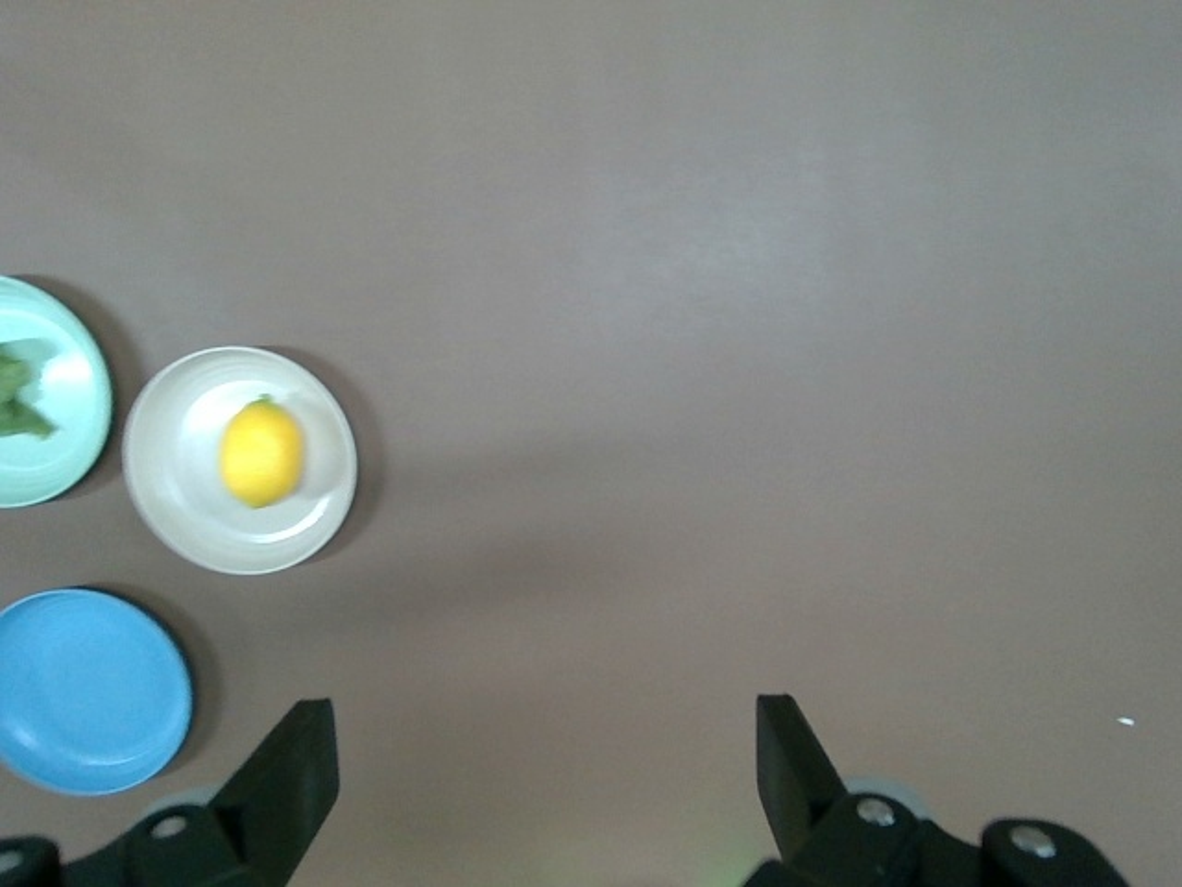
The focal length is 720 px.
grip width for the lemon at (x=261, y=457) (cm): 7.4
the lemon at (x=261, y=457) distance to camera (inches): 22.3
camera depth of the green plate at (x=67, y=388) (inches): 24.5
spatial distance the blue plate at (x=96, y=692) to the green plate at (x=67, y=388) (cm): 28.3
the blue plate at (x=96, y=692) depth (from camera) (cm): 66.2
